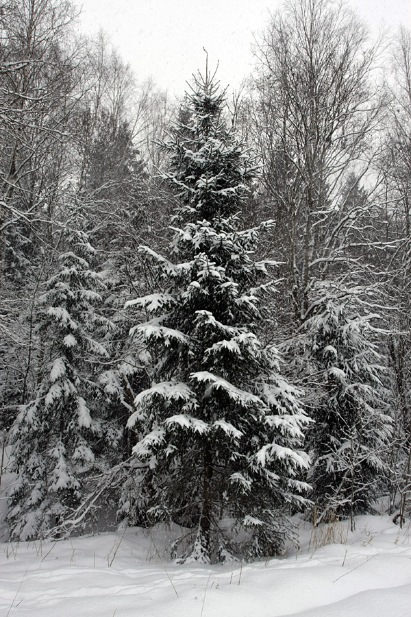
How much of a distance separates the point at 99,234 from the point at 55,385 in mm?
6802

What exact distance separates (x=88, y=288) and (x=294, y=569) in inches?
393

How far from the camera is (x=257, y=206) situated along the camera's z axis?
12539 millimetres

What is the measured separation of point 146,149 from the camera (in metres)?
18.9

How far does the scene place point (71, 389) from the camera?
1091cm

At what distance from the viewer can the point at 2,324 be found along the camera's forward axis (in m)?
7.24

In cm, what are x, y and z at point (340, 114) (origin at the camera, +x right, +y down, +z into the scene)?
(410, -586, 1124)

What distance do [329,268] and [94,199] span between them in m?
8.98

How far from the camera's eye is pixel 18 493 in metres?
10.6

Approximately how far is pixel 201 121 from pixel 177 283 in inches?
131

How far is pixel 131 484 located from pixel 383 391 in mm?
8032

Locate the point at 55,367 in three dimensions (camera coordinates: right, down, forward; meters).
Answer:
(-4.31, 1.71, 10.70)

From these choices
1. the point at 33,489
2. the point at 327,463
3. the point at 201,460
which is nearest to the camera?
the point at 201,460

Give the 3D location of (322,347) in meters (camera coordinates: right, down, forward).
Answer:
(3.05, 1.02, 9.64)

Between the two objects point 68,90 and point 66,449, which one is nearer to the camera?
point 68,90

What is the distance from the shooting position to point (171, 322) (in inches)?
264

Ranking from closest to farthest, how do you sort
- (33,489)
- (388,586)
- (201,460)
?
(388,586) < (201,460) < (33,489)

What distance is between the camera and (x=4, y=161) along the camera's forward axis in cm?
1070

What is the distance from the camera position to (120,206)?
42.3 ft

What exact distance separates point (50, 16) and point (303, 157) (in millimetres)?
8374

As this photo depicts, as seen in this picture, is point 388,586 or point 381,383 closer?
point 388,586

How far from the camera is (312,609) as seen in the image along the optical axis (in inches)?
115
